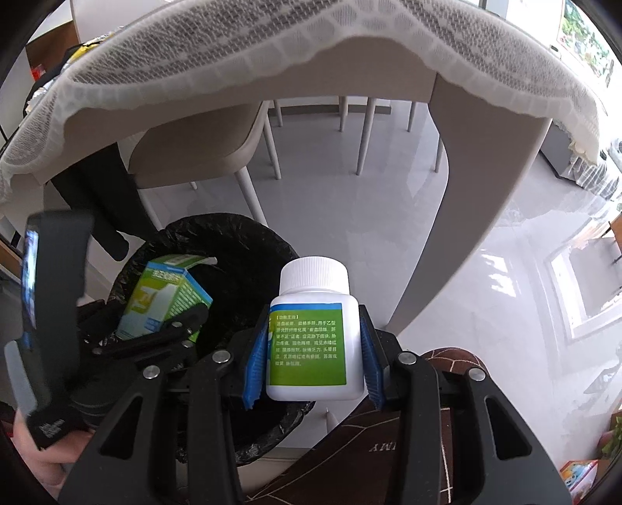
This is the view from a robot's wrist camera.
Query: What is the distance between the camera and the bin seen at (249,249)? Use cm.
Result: Around 26.8 centimeters.
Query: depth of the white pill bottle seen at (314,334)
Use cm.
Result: I'd say 9.3 centimeters.
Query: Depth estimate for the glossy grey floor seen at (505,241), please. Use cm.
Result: Maybe 86.5 centimeters.
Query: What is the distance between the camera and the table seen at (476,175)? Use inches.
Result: About 7.2 inches.
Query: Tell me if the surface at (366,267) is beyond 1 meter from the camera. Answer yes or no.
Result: no
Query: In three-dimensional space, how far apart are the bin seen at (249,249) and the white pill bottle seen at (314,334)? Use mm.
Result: approx 194 millimeters
